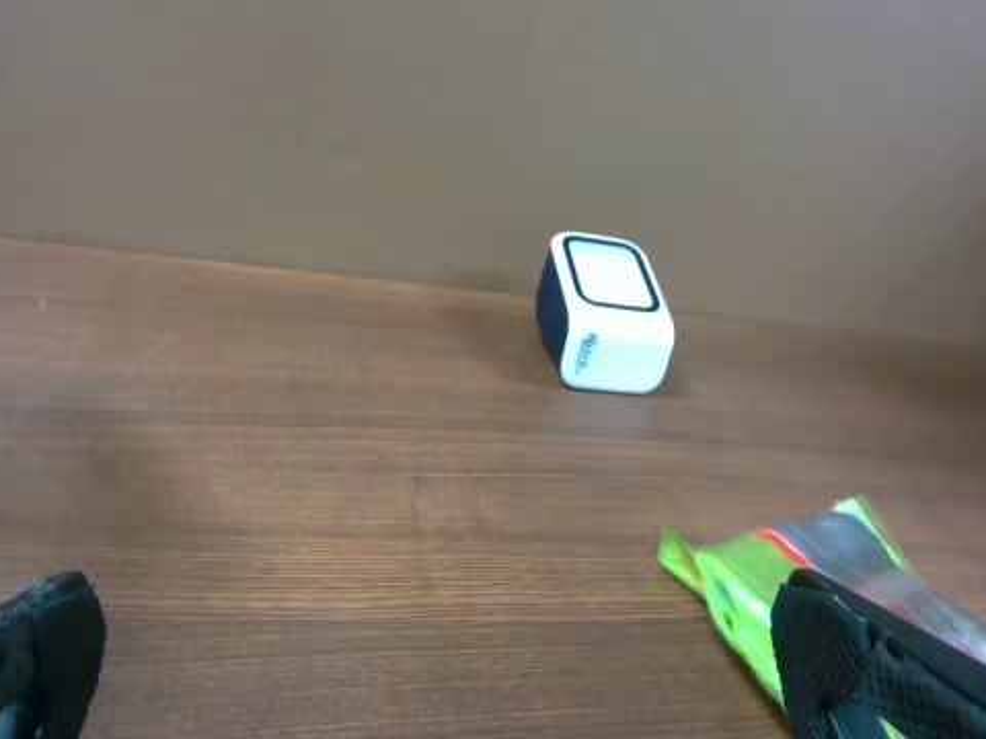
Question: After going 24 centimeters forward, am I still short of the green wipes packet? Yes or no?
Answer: no

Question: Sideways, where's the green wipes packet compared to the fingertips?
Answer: It comes to 14.9 centimeters to the right.

